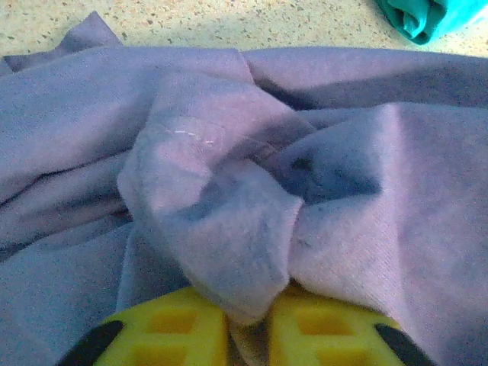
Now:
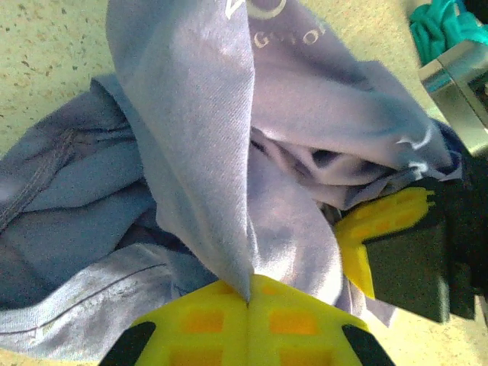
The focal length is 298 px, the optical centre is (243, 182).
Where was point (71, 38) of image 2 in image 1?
out of view
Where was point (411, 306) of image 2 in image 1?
moved
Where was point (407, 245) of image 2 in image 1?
out of view
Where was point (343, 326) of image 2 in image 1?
on the gripper
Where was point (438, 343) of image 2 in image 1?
out of view
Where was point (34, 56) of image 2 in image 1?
out of view
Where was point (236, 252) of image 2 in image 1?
moved
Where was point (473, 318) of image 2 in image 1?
out of view
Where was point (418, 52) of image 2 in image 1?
out of view
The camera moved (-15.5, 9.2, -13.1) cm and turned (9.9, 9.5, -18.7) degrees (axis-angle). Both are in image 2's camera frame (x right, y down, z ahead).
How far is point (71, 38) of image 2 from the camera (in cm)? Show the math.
Match in image 1: out of view, so can't triangulate
Depth ≈ 19.1 cm
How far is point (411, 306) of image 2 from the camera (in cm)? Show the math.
Match in image 1: it moved, so can't triangulate
Depth ≈ 14.8 cm
